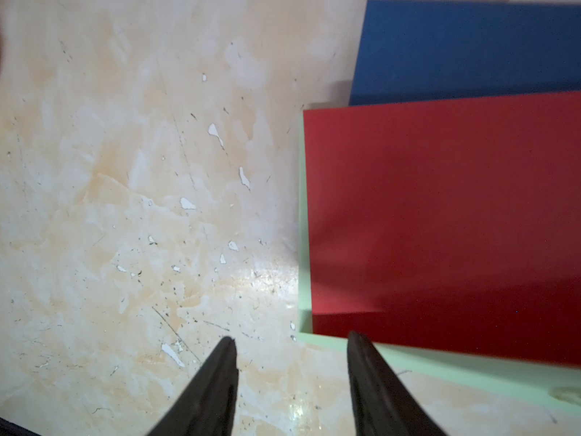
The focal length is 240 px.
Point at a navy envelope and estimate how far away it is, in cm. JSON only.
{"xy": [500, 48], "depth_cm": 7.9}
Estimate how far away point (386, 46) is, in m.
0.088
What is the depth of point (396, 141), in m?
0.089
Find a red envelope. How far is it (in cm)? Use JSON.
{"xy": [481, 212], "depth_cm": 8.5}
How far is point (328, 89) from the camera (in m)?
0.106
